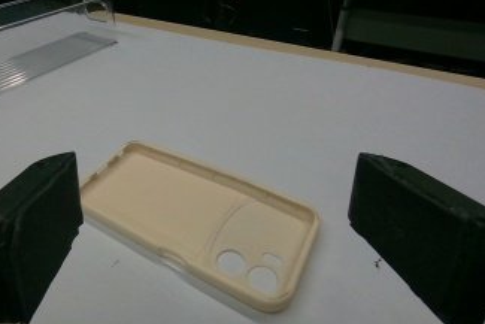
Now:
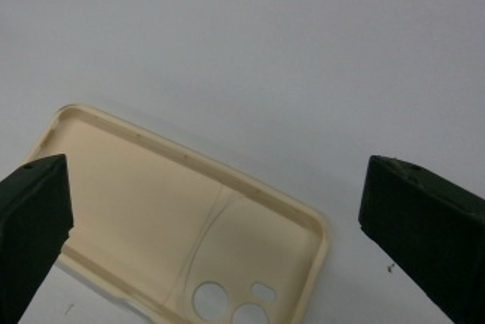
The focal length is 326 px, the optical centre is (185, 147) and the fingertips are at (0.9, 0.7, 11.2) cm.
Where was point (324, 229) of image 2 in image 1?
[316, 215]
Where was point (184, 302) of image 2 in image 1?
[209, 262]
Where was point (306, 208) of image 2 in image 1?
[303, 203]
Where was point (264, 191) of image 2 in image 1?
[272, 193]
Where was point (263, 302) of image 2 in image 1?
[272, 266]
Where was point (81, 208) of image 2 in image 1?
[134, 202]
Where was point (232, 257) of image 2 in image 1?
[247, 236]
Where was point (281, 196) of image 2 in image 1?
[283, 196]
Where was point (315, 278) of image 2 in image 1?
[312, 251]
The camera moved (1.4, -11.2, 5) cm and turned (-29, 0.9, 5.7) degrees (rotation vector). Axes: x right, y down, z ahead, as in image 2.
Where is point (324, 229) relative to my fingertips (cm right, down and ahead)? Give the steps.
In image 1: (316, 215)
Lens distortion: small
Corrected for the turn = (316, 215) rotated by (29, -0.9, -5.7) degrees = (312, 32)
Shift in y = 32 - 229 = -197 px
Pixels from centre = 32 - 147 = -115 px
Depth = (focal length * move down - pixels from centre * move ahead) / shift = (326 * (-11.2) - (-115) * 5) / (-197) = (-3651.2 - (-575)) / (-197) = -3076.2 / (-197) = 15.6 cm
Right of the camera = (x - centre x) * depth / focal length = (324 - 185) * 15.6 / 326 = 6.7 cm
Down from the camera = (y - centre y) * depth / focal length = (229 - 147) * 15.6 / 326 = 3.9 cm
From the fingertips = (right, down, depth) - fingertips = (6.7, 3.9, 15.6) - (0.9, 0.7, 11.2) = (5.8, 3.2, 4.4) cm
Between the fingers? no
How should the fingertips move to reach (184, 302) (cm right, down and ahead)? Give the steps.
In image 1: (209, 262)
Lens distortion: small
Corrected for the turn = (209, 262) rotated by (29, -0.9, -5.7) degrees = (206, 90)
Shift in y = 90 - 302 = -212 px
Pixels from centre = 90 - 147 = -57 px
Depth = (focal length * move down - pixels from centre * move ahead) / shift = (326 * (-11.2) - (-57) * 5) / (-212) = (-3651.2 - (-285)) / (-212) = -3366.2 / (-212) = 15.9 cm
Right of the camera = (x - centre x) * depth / focal length = (184 - 185) * 15.9 / 326 = 0.0 cm
Down from the camera = (y - centre y) * depth / focal length = (302 - 147) * 15.9 / 326 = 7.6 cm
From the fingertips = (right, down, depth) - fingertips = (0.0, 7.6, 15.9) - (0.9, 0.7, 11.2) = (-0.9, 6.9, 4.7) cm
Between the fingers? no
